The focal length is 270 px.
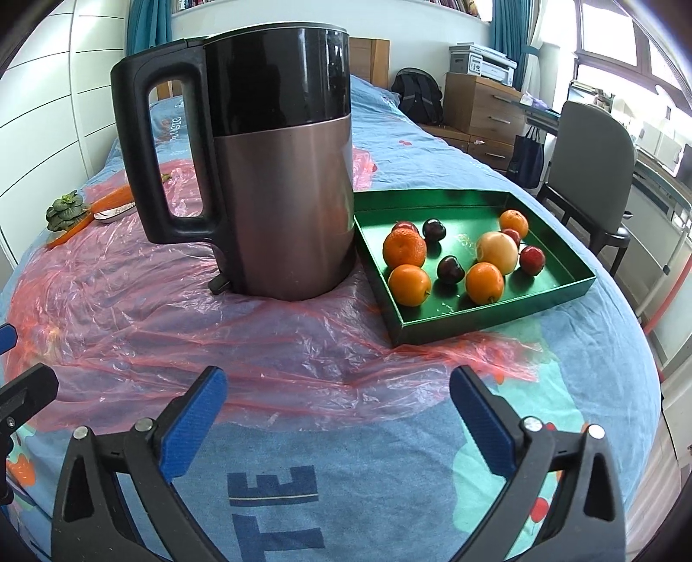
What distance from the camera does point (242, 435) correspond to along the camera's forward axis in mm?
151

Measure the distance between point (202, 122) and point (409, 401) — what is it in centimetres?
23.9

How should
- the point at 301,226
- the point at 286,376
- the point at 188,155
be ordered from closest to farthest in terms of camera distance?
1. the point at 286,376
2. the point at 301,226
3. the point at 188,155

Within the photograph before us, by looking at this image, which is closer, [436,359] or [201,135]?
[201,135]

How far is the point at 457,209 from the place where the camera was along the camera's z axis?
371mm

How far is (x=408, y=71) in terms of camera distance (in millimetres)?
1286

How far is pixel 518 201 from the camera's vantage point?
35.1 centimetres

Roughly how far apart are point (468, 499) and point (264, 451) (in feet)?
0.452

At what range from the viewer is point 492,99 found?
1.141m

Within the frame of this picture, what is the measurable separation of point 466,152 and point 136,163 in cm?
181.0

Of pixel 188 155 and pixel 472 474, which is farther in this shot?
pixel 188 155

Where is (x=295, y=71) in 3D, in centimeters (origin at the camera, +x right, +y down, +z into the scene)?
(-2.6, -13.5, 12.2)

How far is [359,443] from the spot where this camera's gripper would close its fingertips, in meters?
0.065

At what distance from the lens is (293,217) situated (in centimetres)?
19.6

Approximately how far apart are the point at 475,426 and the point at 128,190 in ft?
2.076

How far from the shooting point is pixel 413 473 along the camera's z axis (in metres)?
0.133

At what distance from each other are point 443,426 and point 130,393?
24.8 centimetres

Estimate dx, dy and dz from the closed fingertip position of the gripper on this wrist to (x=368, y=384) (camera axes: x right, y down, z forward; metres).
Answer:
(0.021, 0.031, 0.051)

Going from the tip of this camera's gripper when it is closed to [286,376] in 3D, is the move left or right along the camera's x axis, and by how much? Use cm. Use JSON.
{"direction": "left", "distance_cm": 3.8}

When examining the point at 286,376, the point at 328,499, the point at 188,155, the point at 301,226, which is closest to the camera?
the point at 328,499

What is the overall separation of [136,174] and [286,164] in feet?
0.345

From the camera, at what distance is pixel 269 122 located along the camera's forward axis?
141mm

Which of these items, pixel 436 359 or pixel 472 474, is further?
pixel 436 359

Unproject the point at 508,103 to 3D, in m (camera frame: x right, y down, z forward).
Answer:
(1.114, -1.223, 1.144)

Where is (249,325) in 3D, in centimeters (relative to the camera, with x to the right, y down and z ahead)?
(-7.4, 2.9, 21.4)

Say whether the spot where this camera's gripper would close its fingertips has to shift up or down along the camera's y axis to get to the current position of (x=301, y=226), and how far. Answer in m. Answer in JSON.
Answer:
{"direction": "up", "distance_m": 0.087}

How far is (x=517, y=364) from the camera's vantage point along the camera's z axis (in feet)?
0.608
